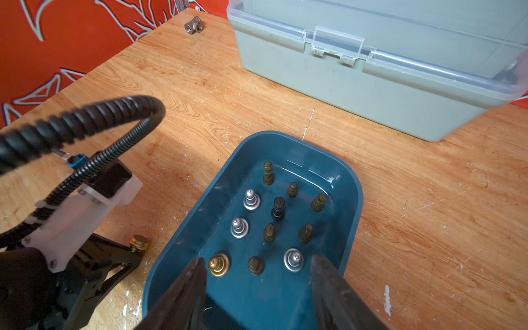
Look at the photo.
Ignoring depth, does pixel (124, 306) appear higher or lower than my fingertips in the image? In the image, pixel (124, 306) appears lower than the fingertips.
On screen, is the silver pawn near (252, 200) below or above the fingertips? In the image, the silver pawn near (252, 200) is above the fingertips.
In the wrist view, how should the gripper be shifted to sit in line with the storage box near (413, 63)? Go 196 mm to the right and 86 mm up.
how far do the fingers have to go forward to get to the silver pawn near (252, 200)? I'd say 152 mm.
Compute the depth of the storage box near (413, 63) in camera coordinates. Its depth is about 236 mm.
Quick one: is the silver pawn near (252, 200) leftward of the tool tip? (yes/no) Yes
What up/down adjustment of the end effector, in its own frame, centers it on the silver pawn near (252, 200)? The up/down move of the end effector in its own frame that lines it up with the silver pawn near (252, 200) is 78 mm down.
